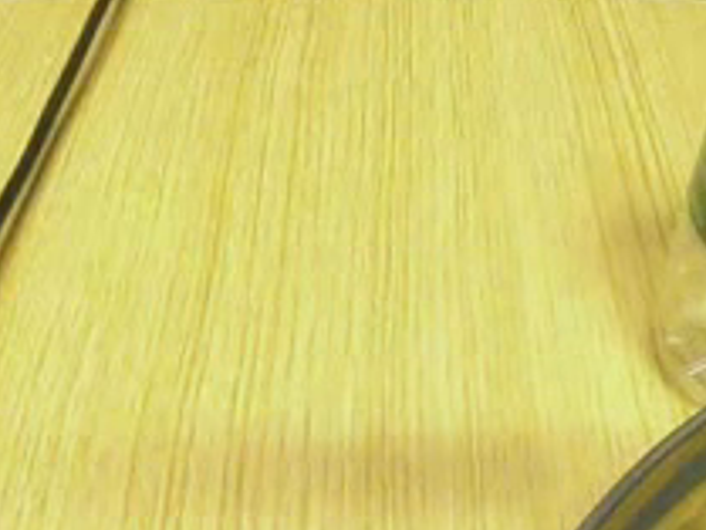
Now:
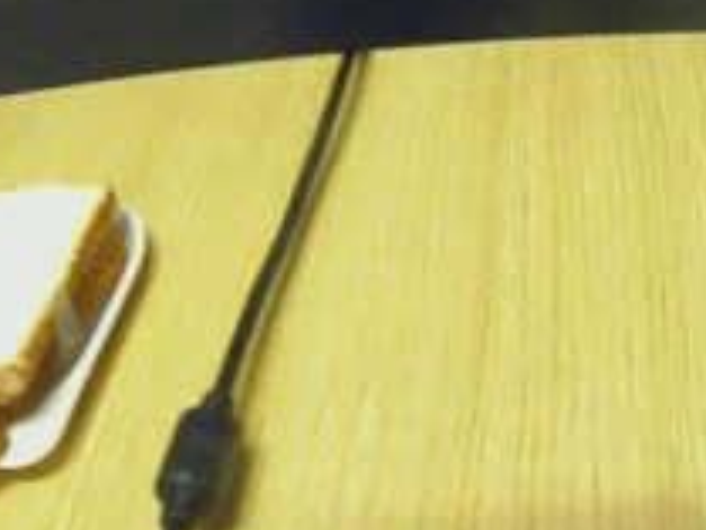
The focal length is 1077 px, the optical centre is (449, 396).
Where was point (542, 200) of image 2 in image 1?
[276, 147]
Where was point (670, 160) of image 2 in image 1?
[408, 113]
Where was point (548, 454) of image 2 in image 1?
[260, 397]
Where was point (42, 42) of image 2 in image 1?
out of view
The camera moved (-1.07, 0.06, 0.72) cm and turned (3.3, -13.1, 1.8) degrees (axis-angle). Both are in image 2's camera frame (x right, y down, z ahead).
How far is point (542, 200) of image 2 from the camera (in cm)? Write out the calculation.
Same point in image 1: (276, 147)
Lens distortion: too large to triangulate
Estimated depth ≈ 36.9 cm
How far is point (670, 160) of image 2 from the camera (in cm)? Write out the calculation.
Same point in image 1: (408, 113)
Lens distortion: too large to triangulate
Estimated depth ≈ 37.7 cm
